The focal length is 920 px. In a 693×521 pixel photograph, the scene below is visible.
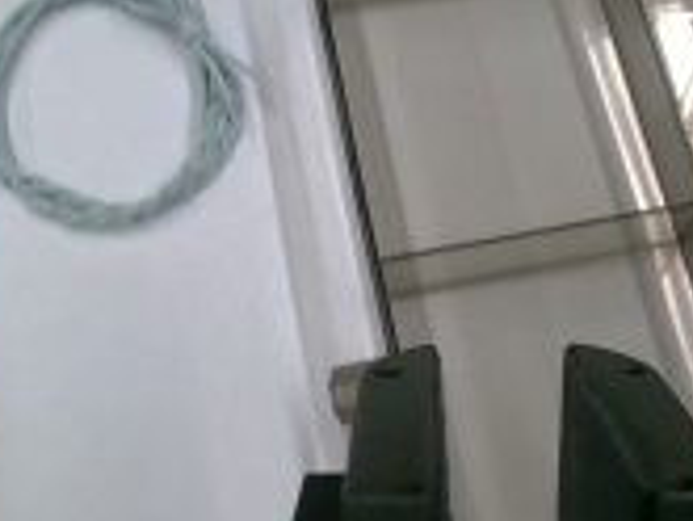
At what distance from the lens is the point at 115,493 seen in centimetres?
17.3

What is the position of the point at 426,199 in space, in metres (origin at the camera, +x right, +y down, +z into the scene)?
(0.017, -0.013, 0.197)

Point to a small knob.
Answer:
(346,392)

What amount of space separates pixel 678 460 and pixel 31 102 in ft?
0.567

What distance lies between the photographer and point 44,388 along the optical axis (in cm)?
18.2

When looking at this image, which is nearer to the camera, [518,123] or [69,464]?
[69,464]

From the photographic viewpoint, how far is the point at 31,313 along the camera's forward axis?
0.617ft

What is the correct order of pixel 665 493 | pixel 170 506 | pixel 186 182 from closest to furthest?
pixel 665 493
pixel 170 506
pixel 186 182

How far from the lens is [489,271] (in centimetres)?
19.0

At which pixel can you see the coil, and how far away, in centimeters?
(111, 86), 21.0 centimeters

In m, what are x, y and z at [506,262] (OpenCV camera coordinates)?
(0.034, 0.001, 0.191)

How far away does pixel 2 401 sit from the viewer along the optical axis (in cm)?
18.1

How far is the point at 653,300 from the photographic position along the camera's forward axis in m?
0.186

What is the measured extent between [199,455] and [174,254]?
0.043m

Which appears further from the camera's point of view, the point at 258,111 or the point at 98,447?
the point at 258,111

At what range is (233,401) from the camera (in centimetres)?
18.0

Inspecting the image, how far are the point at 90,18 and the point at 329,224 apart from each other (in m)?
0.074

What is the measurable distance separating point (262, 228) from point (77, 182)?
40 millimetres

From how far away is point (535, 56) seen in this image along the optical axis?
0.693ft
